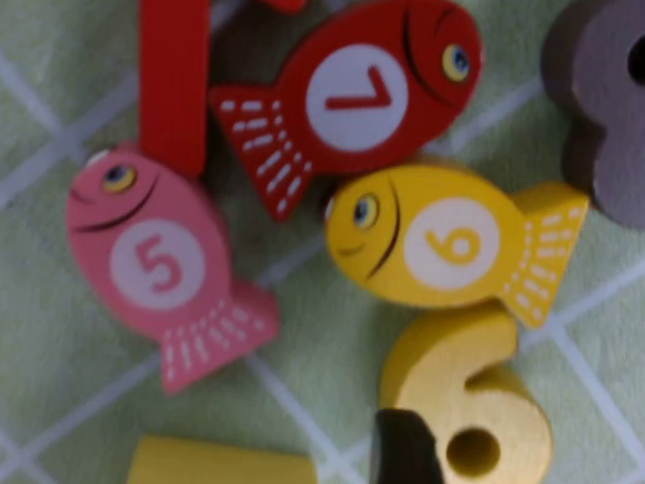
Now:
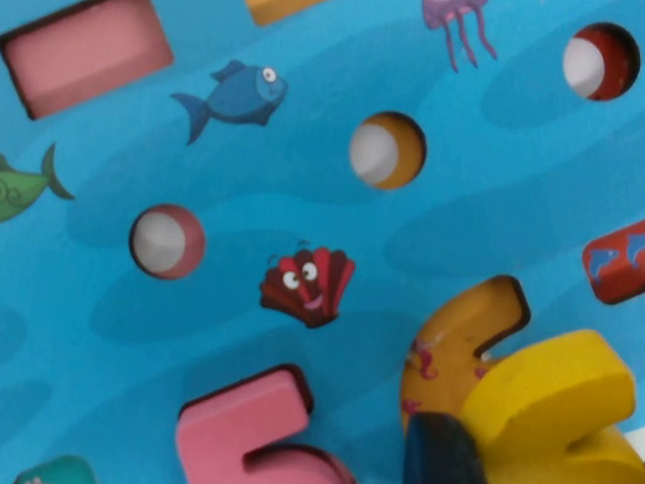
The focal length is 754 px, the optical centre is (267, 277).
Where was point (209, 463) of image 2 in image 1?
out of view
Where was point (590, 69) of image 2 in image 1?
out of view
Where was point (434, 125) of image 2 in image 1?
out of view
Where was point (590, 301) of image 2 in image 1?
out of view
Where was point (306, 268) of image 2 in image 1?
out of view
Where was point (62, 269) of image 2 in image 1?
out of view
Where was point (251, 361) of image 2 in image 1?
out of view
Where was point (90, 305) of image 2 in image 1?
out of view
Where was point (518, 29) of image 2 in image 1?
out of view
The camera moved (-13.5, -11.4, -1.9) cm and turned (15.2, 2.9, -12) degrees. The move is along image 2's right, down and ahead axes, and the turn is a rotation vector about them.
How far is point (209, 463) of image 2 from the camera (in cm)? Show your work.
In image 1: out of view, so can't triangulate
Depth by eye ≈ 12.1 cm
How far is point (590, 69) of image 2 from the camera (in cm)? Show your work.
In image 1: out of view, so can't triangulate
Depth by eye ≈ 12.7 cm
